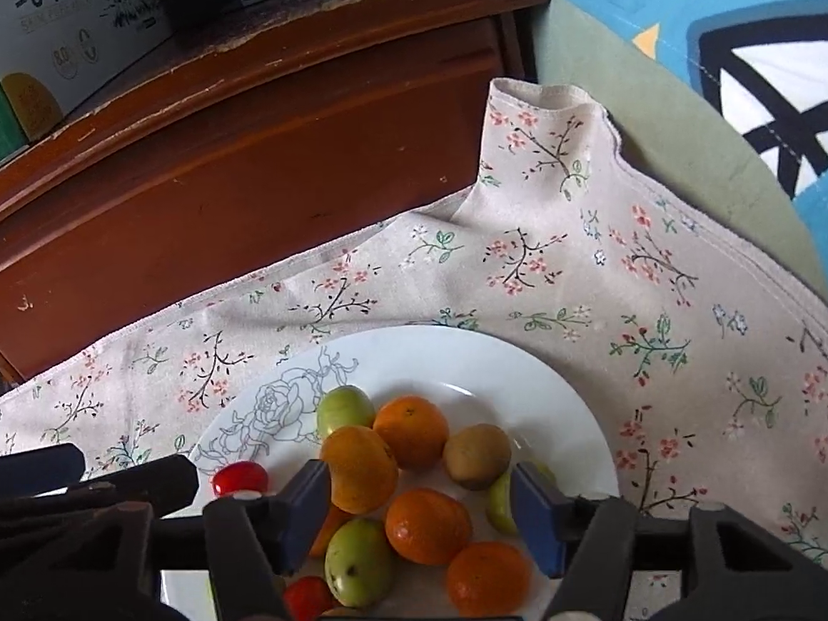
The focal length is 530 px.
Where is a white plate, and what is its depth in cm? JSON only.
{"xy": [478, 377], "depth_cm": 25.2}
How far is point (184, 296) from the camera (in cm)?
35.0
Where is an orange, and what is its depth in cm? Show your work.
Location: (426, 526)
Edge pixels: (387, 509), (465, 545)
Span in pixels = sqrt((465 - 387)**2 + (545 - 509)**2) = 86 px
Real span ~ 3.2 cm
Distance = focal length * real span / span in pixels = 530 * 3.2 / 86 = 19.7 cm
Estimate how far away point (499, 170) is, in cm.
30.4
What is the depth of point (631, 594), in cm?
17.0
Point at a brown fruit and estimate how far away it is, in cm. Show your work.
Location: (478, 452)
Edge pixels: (452, 479), (502, 430)
Span in pixels = sqrt((502 - 452)**2 + (479 - 430)**2) = 70 px
Real span ~ 2.8 cm
Distance = focal length * real span / span in pixels = 530 * 2.8 / 70 = 21.2 cm
